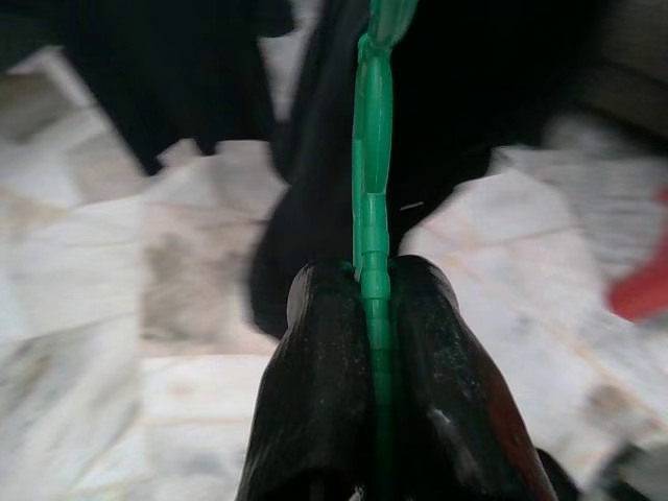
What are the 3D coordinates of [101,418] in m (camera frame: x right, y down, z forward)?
(-0.433, 0.310, 0.771)

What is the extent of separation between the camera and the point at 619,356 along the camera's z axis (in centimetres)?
77.7

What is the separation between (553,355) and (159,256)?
80.9 cm

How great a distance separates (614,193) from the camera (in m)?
0.909

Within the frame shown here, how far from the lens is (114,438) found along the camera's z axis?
75.4 cm

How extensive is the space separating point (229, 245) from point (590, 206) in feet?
2.541

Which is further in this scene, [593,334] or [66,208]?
[66,208]

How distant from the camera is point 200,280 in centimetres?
86.2

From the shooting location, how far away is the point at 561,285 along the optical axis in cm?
83.0

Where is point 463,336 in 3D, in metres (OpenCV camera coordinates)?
(0.019, 0.013, 0.063)

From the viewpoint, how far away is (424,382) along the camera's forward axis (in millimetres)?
58

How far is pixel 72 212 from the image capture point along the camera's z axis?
96.1 centimetres

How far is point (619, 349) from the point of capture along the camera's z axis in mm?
782

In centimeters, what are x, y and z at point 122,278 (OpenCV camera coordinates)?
(-44.8, 5.9, 87.8)

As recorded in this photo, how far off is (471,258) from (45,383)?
2.842 feet

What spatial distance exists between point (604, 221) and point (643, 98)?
249 mm

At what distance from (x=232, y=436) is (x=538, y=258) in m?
0.677

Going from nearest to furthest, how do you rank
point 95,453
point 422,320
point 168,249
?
point 422,320 → point 95,453 → point 168,249

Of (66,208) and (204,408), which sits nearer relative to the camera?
(204,408)

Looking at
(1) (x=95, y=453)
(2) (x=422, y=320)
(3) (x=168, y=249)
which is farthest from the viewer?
(3) (x=168, y=249)

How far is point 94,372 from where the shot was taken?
806 mm

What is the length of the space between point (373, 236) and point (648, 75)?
96.6 cm

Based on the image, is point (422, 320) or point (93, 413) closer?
point (422, 320)
